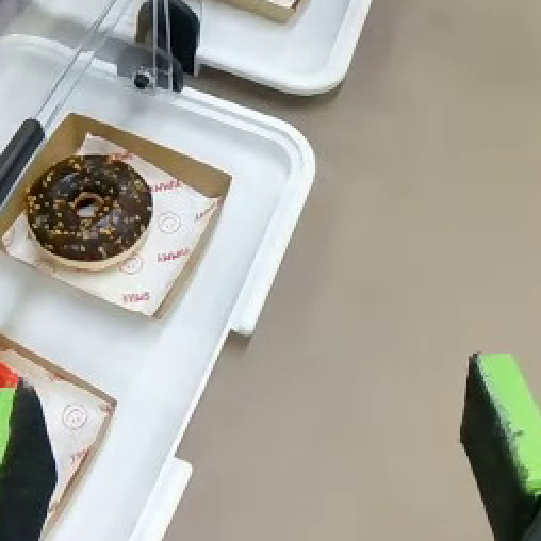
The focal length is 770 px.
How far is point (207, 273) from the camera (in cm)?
56.4
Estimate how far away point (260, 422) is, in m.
0.511
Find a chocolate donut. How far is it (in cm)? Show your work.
Pixel: (90, 207)
Opposite edges: (26, 212), (152, 212)
Size in the image = 152 - 26 = 126 px
Physical size ≈ 9.3 cm
Distance from the camera = focal length · physical size / size in the image = 770 · 9.3 / 126 = 56.8 cm
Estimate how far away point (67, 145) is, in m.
0.599
